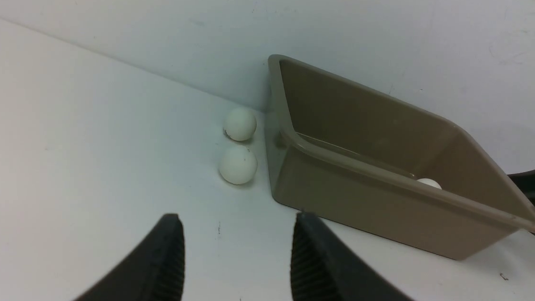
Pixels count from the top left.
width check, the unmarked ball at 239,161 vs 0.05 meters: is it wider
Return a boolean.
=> false
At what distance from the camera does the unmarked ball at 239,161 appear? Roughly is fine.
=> It's about 17 inches away.
